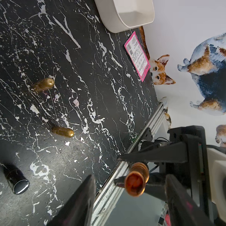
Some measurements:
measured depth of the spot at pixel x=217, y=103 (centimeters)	51.7
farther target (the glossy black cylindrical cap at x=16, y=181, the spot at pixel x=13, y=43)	spot at pixel x=13, y=43
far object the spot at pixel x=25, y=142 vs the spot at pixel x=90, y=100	spot at pixel x=90, y=100
